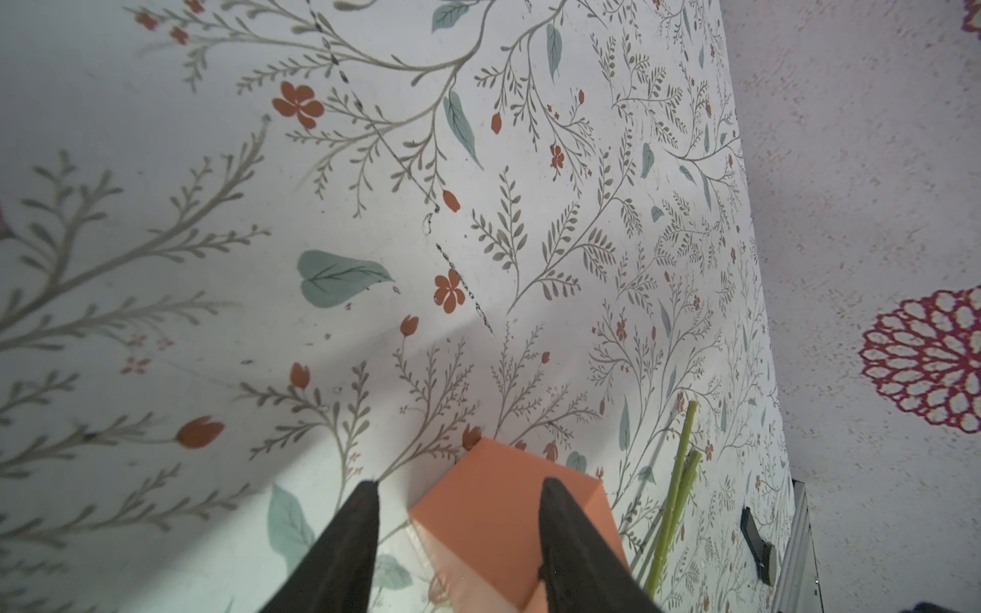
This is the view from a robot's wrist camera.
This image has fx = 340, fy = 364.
Q: in the gripper's own frame, how should the end effector translate to align with the orange dispenser at (475,518)? Use mm. -> Right 3 mm, then down 20 mm
How far does the hand need to go straight ahead to be even with the orange dispenser at (475,518)? Use mm. -> 7 mm
